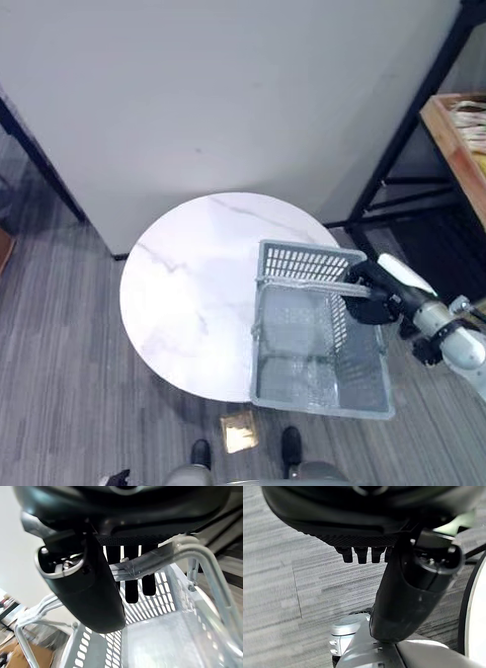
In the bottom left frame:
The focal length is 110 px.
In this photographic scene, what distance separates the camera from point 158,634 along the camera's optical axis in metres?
0.354

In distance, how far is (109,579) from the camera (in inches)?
2.67

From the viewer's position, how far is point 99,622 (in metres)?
0.083

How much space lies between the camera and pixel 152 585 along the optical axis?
0.132 metres

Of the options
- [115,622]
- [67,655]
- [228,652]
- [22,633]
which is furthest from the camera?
[67,655]

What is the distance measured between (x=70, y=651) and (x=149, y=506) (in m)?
0.277

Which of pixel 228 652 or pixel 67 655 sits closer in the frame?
pixel 228 652

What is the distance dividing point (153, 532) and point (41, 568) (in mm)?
58

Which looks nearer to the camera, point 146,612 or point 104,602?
point 104,602

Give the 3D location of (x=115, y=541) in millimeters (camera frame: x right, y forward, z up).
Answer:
(-3, 70, 24)

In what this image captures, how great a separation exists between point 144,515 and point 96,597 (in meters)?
0.047

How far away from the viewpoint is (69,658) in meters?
0.225

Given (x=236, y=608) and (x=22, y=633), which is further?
(x=22, y=633)

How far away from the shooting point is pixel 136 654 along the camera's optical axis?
0.343m

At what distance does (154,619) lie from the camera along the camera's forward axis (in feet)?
1.271

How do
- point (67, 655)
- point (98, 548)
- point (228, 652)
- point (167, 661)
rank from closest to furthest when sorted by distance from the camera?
point (98, 548) < point (228, 652) < point (67, 655) < point (167, 661)

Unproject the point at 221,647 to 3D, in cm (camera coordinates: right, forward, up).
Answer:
(11.4, 12.7, -7.6)

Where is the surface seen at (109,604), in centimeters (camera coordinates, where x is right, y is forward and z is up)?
(-0.7, 7.5, -1.6)

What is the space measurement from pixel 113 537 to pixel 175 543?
44 mm

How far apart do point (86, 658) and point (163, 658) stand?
0.201 m

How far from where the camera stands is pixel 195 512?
4.8 cm

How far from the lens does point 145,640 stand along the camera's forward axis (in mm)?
361

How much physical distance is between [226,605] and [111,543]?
0.361 feet
